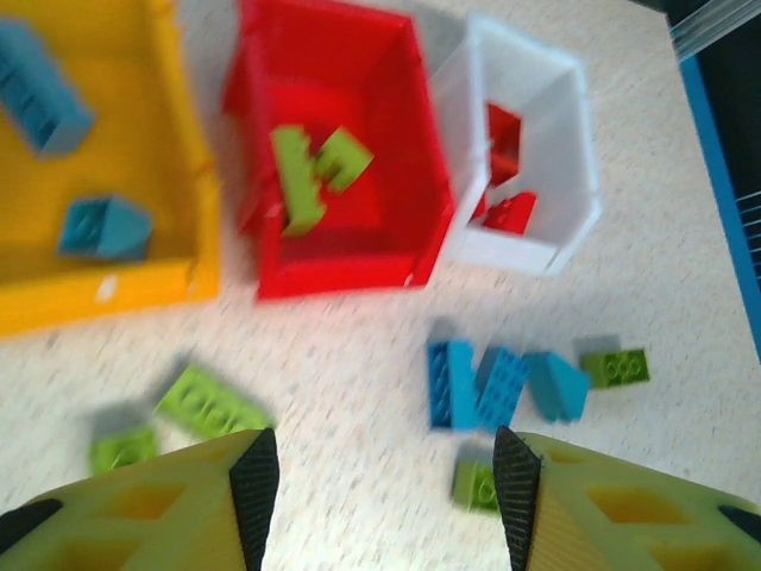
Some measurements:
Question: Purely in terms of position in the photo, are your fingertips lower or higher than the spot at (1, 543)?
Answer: Higher.

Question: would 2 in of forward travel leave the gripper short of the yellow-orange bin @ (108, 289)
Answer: Yes.

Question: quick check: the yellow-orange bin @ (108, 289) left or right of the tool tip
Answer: Left.

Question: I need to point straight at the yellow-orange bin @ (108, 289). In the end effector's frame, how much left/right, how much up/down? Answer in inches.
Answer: Left 5.5 in, down 1.3 in.

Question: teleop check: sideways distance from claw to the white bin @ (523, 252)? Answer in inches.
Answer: Right 4.2 in.

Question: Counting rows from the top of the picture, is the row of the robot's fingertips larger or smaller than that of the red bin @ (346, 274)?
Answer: Larger.

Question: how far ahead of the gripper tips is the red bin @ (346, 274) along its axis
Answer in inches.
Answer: 7.6 in.

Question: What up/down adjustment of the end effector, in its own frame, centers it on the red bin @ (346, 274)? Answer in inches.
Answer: Down 2.1 in.

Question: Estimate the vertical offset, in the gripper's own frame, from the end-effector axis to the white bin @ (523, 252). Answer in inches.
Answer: Down 2.7 in.

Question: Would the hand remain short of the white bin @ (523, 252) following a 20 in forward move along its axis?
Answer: No.

